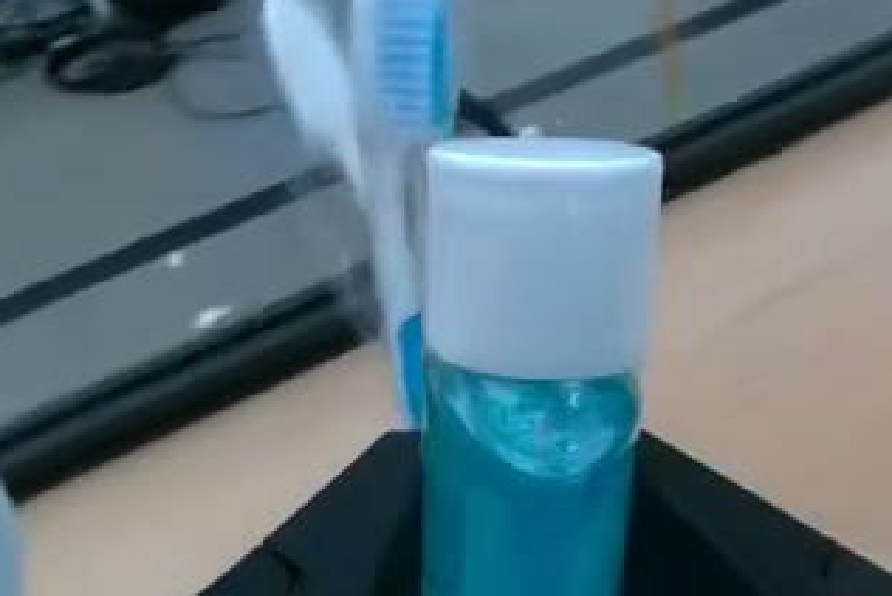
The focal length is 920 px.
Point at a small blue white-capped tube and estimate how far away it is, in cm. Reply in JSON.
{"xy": [543, 204], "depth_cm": 7.9}
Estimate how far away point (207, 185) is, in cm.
181.7
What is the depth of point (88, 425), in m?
0.297
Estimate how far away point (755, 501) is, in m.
0.085
